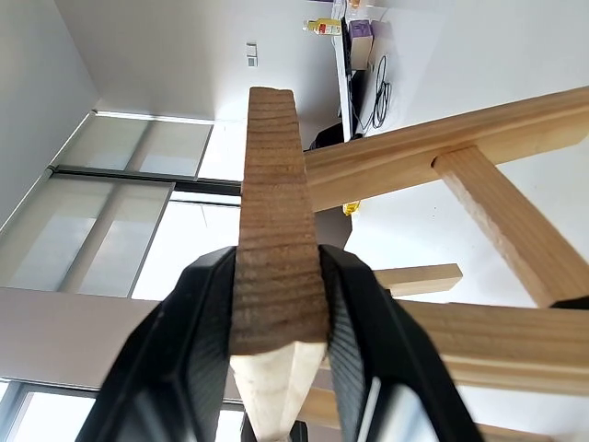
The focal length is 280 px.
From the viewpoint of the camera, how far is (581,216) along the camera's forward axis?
0.690 ft

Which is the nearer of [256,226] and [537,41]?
[256,226]

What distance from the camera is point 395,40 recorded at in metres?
0.64

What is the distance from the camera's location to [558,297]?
0.351ft

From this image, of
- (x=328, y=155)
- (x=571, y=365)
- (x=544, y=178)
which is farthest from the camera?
(x=544, y=178)

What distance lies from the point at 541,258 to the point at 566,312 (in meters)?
0.03

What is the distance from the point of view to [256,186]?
4.29 inches

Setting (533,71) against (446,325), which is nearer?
(446,325)

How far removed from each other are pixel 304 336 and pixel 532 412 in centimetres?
28.2

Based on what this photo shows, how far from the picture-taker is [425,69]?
0.48 m

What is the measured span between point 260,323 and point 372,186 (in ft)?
0.36

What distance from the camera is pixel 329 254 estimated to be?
0.09 meters

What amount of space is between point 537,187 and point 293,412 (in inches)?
11.17

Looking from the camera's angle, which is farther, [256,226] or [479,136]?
[479,136]

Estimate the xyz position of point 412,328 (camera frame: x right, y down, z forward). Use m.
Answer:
(0.029, 0.021, 0.063)

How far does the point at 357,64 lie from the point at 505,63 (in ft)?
2.17

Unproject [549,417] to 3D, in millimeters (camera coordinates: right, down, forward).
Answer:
(208, 142, 215)

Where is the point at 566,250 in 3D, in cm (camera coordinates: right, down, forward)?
(11.8, 0.5, 11.7)

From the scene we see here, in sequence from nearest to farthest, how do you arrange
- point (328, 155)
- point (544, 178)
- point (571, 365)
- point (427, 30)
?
point (571, 365) → point (328, 155) → point (544, 178) → point (427, 30)

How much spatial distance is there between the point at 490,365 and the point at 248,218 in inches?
3.71

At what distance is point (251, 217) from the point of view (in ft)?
0.33

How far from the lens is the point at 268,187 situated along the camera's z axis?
0.356 feet

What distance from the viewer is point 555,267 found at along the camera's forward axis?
114 millimetres
